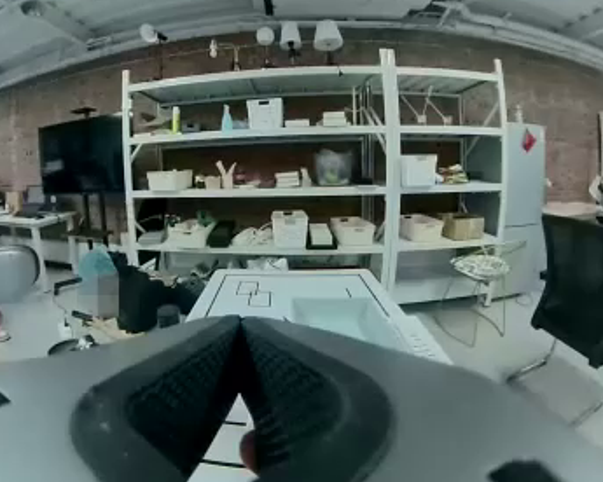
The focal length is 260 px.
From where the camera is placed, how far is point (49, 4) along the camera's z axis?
3.660 feet

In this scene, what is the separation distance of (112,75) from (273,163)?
2.06 meters

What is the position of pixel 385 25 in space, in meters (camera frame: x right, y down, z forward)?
(0.884, -1.918, 1.964)

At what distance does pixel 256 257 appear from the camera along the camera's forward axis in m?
2.11

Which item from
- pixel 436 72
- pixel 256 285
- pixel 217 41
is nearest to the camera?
pixel 256 285

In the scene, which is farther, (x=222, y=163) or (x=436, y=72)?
(x=222, y=163)

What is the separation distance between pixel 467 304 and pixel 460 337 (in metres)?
0.53

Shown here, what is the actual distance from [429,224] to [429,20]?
1938 millimetres

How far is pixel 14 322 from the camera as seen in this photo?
1.47 meters

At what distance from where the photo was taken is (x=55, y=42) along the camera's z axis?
1.68m

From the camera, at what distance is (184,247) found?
6.072ft

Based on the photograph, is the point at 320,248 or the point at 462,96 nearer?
the point at 320,248

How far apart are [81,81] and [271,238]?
2.85 m

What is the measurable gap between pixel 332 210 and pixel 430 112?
128.9cm

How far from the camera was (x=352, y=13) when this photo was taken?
6.073ft

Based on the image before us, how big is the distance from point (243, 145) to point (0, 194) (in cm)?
390.4

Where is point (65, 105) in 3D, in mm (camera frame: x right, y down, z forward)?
(-2735, -1526, 2035)

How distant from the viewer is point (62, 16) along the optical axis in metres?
1.32

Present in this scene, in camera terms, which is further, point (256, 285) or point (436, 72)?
point (436, 72)

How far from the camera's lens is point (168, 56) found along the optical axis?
2.01m

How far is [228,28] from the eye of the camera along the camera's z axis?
1.90m

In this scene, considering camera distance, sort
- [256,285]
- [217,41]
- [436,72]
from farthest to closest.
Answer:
[217,41] → [436,72] → [256,285]

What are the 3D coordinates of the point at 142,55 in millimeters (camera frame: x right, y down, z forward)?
(-1591, -1916, 1964)
